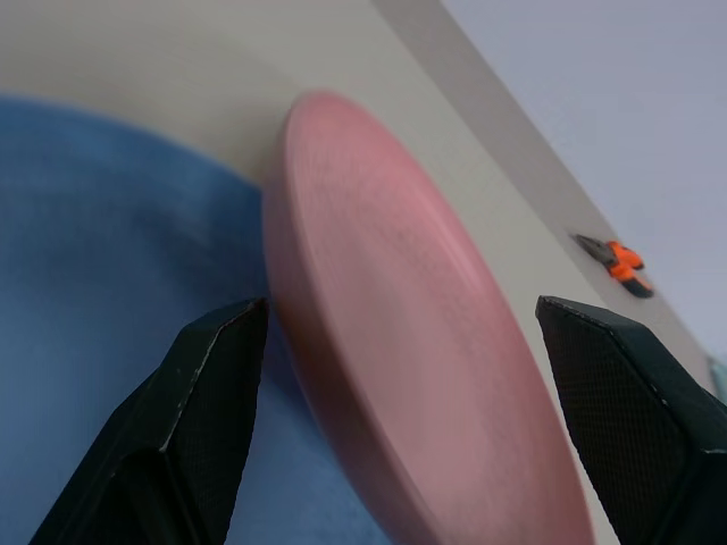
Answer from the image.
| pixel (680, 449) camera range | 5.9cm |
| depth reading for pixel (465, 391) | 20.1cm |
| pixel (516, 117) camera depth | 52.3cm |
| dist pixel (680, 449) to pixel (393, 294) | 14.1cm |
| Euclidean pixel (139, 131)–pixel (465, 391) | 16.2cm |
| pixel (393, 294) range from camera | 19.6cm |
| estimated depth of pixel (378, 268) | 19.5cm |
